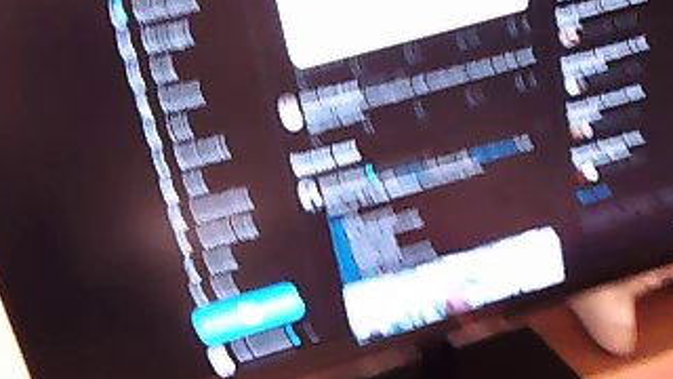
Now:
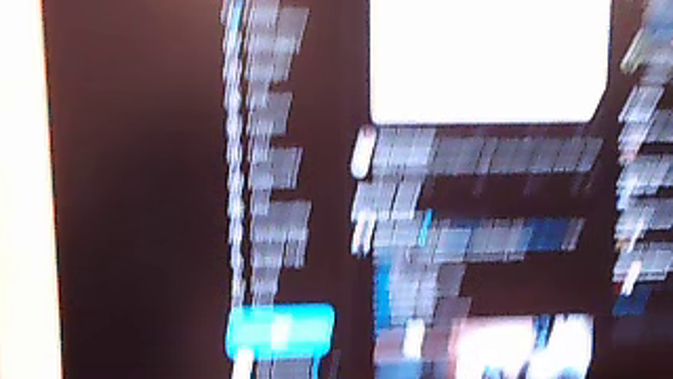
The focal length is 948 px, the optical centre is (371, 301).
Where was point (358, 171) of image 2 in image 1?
[290, 123]
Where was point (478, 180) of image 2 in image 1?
[417, 101]
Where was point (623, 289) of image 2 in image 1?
[587, 176]
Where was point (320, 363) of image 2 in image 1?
[297, 326]
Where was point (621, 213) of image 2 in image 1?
[572, 100]
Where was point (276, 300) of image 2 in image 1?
[236, 282]
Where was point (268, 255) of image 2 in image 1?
[216, 235]
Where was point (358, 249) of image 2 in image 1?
[309, 204]
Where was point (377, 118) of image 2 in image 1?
[297, 62]
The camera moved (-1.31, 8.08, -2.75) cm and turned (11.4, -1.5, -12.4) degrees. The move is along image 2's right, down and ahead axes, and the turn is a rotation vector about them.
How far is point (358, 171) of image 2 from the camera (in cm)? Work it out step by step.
In image 1: (290, 123)
Lens distortion: small
With the camera's turn undone = (290, 123) rotated by (-11.4, 1.5, 12.4) degrees = (335, 302)
Parallax in y = 302 - 171 = 131 px
Pixels from centre = 302 - 301 = 1 px
Depth = (focal length * move down - pixels from centre * move ahead) / parallax = (948 * 8.08 - 1 * (-2.75)) / 131 = (7659.84 - (-2.75)) / 131 = 7662.59 / 131 = 58.5 cm
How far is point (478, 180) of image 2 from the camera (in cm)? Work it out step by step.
In image 1: (417, 101)
Lens distortion: small
With the camera's turn undone = (417, 101) rotated by (-11.4, 1.5, 12.4) degrees = (462, 308)
Parallax in y = 308 - 180 = 128 px
Pixels from centre = 308 - 301 = 7 px
Depth = (focal length * move down - pixels from centre * move ahead) / parallax = (948 * 8.08 - 7 * (-2.75)) / 128 = (7659.84 - (-19.25)) / 128 = 7679.09 / 128 = 60.0 cm
